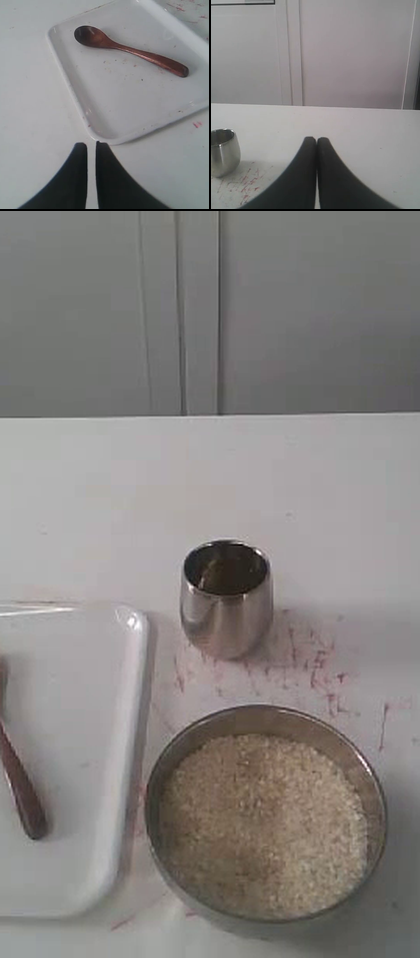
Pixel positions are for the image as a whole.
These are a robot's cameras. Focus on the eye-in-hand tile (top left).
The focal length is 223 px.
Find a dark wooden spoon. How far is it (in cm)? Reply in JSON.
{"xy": [129, 50], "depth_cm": 41.7}
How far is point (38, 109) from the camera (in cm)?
37.2
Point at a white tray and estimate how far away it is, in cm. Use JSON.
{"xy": [134, 114], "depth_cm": 34.0}
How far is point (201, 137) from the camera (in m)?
0.30
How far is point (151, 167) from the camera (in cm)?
28.5
